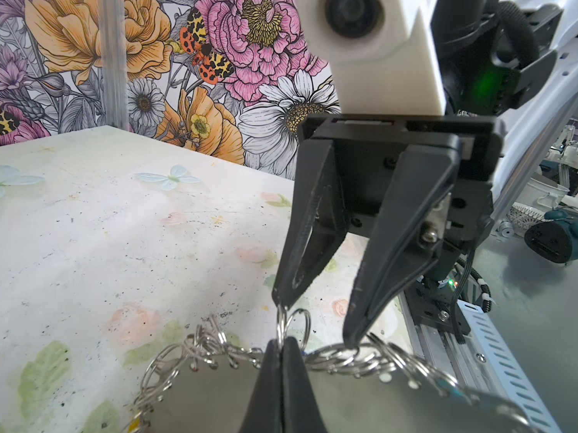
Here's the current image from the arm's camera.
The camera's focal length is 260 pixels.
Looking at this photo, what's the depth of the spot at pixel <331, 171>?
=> 0.135 m
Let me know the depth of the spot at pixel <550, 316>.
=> 0.411 m
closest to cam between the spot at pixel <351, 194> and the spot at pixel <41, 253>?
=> the spot at pixel <351, 194>
